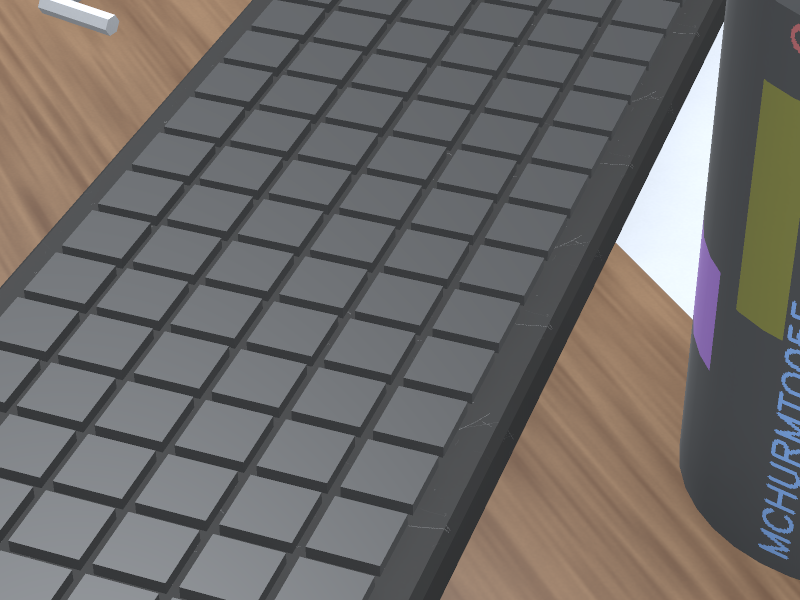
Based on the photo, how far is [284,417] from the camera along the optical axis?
17.57 inches

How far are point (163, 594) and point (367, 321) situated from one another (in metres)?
0.10

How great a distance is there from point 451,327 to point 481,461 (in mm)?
43

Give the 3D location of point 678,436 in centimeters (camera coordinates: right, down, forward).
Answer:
(6.3, 3.1, 46.2)

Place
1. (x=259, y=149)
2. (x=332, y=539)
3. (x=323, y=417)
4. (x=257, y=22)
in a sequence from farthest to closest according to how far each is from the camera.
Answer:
1. (x=257, y=22)
2. (x=259, y=149)
3. (x=323, y=417)
4. (x=332, y=539)

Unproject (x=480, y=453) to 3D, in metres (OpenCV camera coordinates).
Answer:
(0.017, 0.033, 0.437)

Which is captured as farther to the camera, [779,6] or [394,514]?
[394,514]

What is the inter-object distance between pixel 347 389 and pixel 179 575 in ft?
0.21

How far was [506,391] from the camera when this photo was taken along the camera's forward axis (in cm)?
45.3

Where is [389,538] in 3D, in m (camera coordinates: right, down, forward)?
(-0.002, 0.048, 0.412)

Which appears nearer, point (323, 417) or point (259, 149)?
point (323, 417)

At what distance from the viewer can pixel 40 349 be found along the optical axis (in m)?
0.46

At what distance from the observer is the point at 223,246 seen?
0.50 m

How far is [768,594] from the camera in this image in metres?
0.42

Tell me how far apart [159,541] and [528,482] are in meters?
0.09

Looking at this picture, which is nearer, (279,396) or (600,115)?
(279,396)

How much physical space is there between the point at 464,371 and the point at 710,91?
168mm

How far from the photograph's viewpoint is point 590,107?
543 millimetres

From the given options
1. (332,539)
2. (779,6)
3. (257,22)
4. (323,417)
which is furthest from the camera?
(257,22)

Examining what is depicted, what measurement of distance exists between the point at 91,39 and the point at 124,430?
20.1cm

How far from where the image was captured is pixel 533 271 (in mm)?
484

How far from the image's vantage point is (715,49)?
0.60 m

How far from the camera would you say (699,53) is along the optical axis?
580 millimetres
